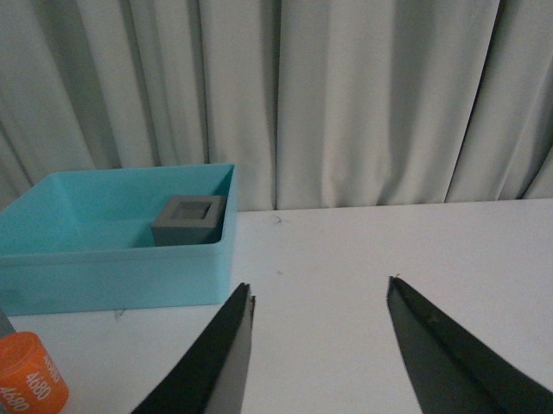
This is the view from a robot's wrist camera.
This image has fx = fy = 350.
Operator: Does the end effector have to travel left to line up with the orange cylinder? True or false?
Robot: True.
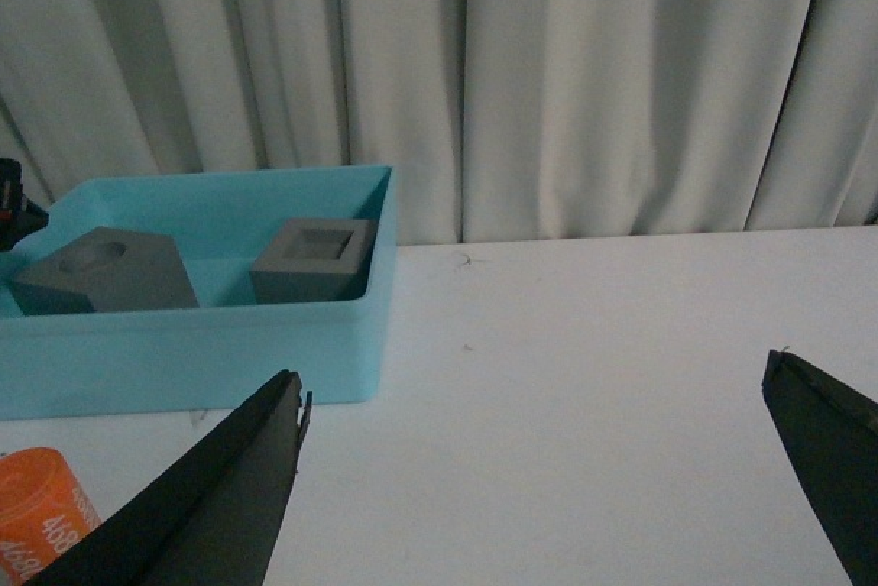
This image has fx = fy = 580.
Operator: Does the end effector have to travel left to line up with the orange cylinder? True or false?
Robot: True.
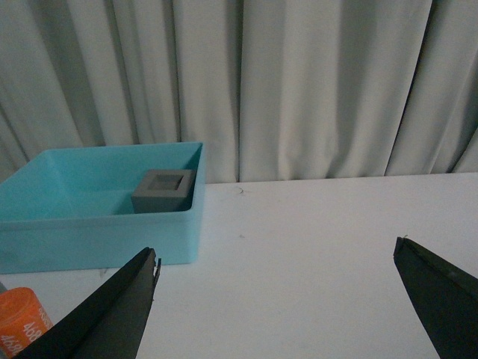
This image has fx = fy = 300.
Operator: Does the end effector have to travel left to line up with the orange cylinder? True or false?
Robot: True.
